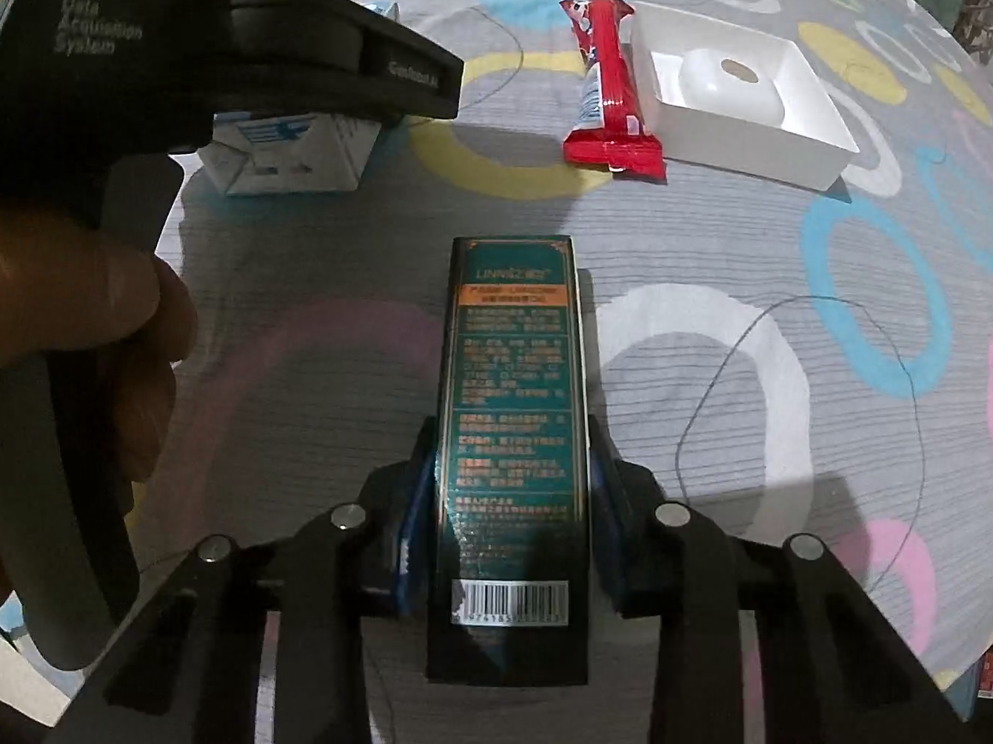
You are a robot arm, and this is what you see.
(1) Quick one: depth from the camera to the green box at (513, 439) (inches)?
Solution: Depth: 3.8 in.
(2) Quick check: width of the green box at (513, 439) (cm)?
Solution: 3.3 cm, roughly.
